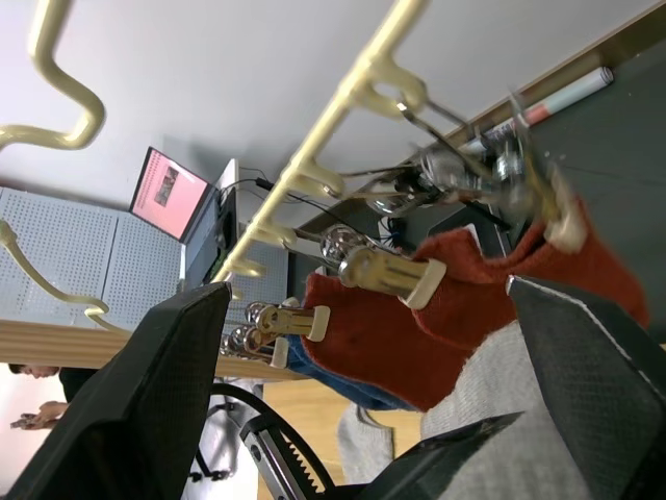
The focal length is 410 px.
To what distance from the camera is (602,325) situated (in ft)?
0.23

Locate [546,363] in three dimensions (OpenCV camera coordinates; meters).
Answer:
(0.047, 0.025, 0.089)

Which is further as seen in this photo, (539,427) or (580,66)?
(580,66)

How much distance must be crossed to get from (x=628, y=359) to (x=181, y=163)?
148.9cm

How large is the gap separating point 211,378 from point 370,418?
42.1 centimetres

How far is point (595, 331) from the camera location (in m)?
0.07

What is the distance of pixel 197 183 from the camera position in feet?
4.17

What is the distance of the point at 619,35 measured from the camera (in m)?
0.92

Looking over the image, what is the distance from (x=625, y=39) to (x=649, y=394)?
3.856 feet

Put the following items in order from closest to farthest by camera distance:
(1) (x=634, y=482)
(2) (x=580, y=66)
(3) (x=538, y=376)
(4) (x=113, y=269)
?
(1) (x=634, y=482) → (3) (x=538, y=376) → (2) (x=580, y=66) → (4) (x=113, y=269)

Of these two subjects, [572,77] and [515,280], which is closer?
[515,280]

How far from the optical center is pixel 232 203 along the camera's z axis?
1.13m

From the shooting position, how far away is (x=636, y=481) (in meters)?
0.07

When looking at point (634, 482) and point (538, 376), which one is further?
point (538, 376)

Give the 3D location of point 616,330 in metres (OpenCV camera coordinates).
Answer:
(0.050, 0.015, 0.070)

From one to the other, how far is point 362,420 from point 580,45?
0.99m

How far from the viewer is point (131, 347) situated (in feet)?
0.23

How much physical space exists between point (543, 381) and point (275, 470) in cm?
11.4

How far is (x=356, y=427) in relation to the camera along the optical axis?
48.4 centimetres

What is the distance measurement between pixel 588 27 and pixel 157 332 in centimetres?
114.9

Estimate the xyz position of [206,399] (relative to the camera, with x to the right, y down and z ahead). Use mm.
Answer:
(-28, 34, 89)

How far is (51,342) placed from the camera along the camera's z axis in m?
0.50

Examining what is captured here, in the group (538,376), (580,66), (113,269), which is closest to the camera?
(538,376)
